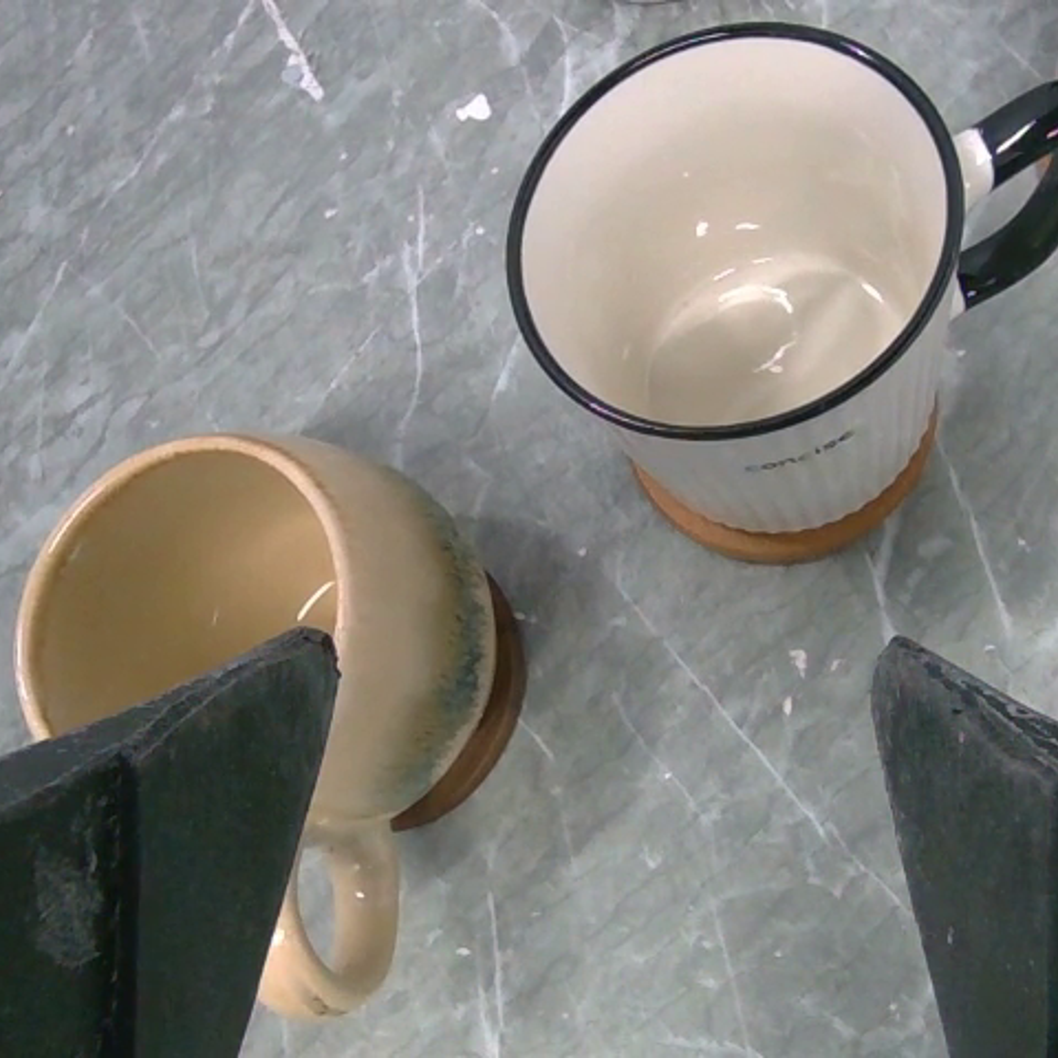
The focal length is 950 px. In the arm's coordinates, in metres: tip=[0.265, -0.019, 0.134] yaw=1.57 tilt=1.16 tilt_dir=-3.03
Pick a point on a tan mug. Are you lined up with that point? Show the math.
Tan mug: at (239, 538)
Going straight down, the gripper lands at: (733, 710)
Offset right in the image ≈ -0.123 m
Offset up in the image ≈ 0.042 m
Image right, in the arm's axes = (cos(yaw), sin(yaw)) = (cos(1.57), sin(1.57)) = (0.001, 1.000)
Image up, in the arm's axes = (-sin(yaw), cos(yaw)) = (-1.000, 0.001)
Move = offset right × image right + offset up × image up = -0.123 × (0.001, 1.000) + 0.042 × (-1.000, 0.001) = (-0.042, -0.123) m
Target = tip + move = (0.265, -0.019) + (-0.042, -0.123) = (0.223, -0.142) m
Distance to move = √((-0.042)² + (-0.123)²) = 0.130 m
Lined up (within 0.02 m)? 0.130 ≥ 0.02, so no
